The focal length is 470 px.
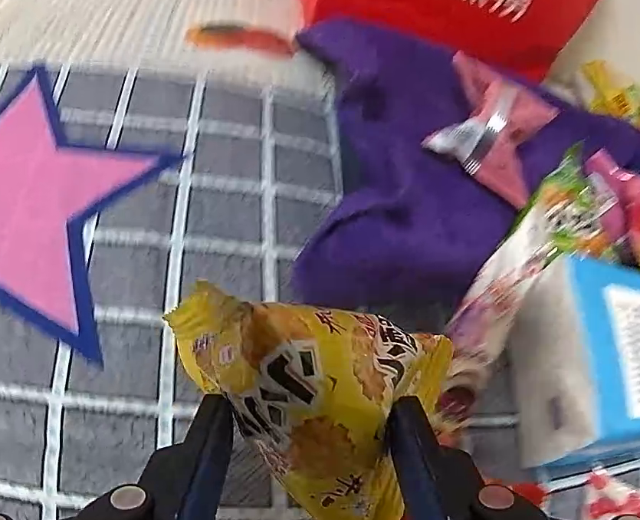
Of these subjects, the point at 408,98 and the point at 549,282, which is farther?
the point at 408,98

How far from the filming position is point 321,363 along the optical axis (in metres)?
0.106

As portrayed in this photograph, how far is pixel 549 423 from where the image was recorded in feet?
0.607

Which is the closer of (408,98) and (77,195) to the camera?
(77,195)

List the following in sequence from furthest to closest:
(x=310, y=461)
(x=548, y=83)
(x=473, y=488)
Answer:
(x=548, y=83)
(x=310, y=461)
(x=473, y=488)

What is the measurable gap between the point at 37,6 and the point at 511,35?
39.1 centimetres

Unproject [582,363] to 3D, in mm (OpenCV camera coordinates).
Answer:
(110, 42, 172)

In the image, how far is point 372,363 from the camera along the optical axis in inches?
4.41

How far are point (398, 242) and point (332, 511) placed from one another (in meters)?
0.116

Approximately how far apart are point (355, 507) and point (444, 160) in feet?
0.743

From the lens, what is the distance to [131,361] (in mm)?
171

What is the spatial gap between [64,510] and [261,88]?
10.06 inches

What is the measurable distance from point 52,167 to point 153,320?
0.336 ft

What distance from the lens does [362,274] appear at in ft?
0.685

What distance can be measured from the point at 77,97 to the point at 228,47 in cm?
12.2

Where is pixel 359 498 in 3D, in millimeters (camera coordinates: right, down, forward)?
(11, 64, 114)

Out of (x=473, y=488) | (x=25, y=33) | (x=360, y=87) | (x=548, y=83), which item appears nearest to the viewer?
(x=473, y=488)

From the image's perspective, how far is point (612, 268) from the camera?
20.0 centimetres

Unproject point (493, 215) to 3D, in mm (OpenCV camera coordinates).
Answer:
(107, -28, 275)

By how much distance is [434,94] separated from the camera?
1.077ft

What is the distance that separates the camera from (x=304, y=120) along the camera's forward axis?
0.921 ft

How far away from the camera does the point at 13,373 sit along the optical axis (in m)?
0.151

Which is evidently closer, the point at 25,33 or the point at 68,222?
the point at 68,222
